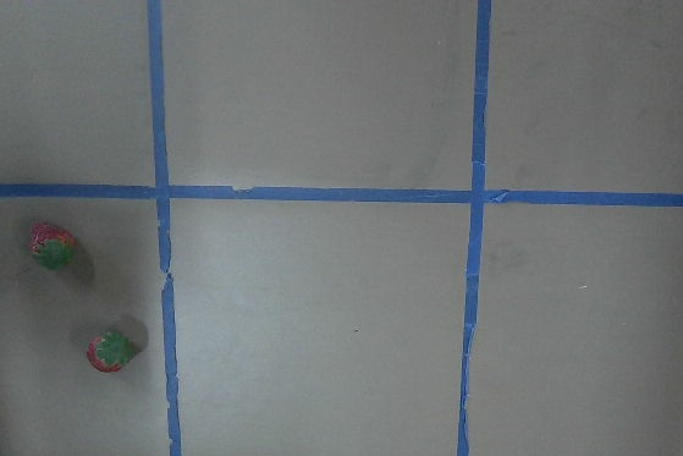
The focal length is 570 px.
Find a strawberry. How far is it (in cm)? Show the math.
Location: (53, 245)
Edges: (48, 268), (55, 226)
Span in the image = √((55 - 48)² + (268 - 226)²) = 43 px
Actual span ≈ 3.2 cm
Depth = focal length × actual span / span in the image = 570 × 3.2 / 43 = 42.4 cm
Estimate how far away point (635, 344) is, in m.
0.466
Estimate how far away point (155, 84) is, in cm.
42.6
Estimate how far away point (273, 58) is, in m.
0.423
